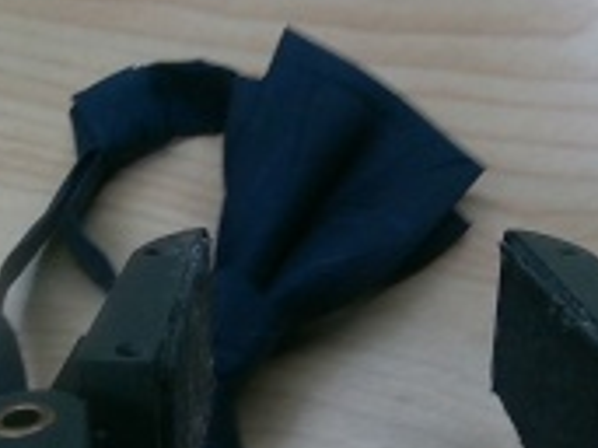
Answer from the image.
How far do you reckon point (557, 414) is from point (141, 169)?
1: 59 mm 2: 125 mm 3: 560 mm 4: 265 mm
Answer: 2
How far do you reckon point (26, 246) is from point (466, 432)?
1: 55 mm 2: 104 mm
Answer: 2
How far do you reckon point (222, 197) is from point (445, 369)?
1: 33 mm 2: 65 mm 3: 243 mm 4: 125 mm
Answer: 2
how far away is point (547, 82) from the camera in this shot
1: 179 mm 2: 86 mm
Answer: 1
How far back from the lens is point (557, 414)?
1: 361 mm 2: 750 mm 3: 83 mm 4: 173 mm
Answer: 3
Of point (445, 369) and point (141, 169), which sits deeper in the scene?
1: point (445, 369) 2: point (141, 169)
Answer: 2
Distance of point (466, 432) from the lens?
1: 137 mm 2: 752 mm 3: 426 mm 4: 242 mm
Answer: 1
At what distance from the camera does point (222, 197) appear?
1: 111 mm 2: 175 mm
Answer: 2
